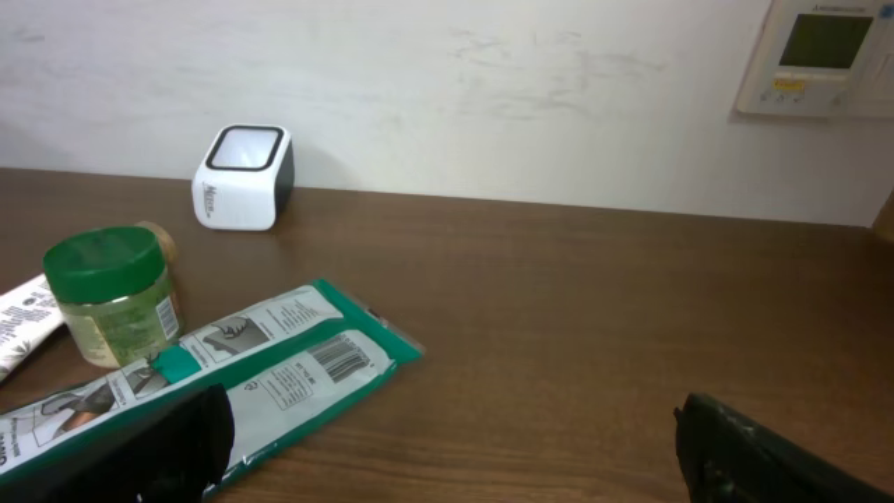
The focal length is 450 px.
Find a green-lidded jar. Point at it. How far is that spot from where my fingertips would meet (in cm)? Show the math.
Where the fingertips would meet: at (442, 416), depth ≈ 9.5 cm
Green-lidded jar: at (104, 266), depth ≈ 28.6 cm
Ahead = object depth - fingertip depth = 28.6 - 9.5 = 19.1 cm
Right of the fingertips ≈ -21.6 cm
Down from the fingertips ≈ -2.5 cm
Straight-line distance = sqrt(ahead^2 + right^2 + down^2) = sqrt(19.1^2 + (-21.6)^2 + (-2.5)^2) = 28.9 cm
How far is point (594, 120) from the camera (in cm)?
56.8
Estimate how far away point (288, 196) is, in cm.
57.7
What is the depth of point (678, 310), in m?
0.427
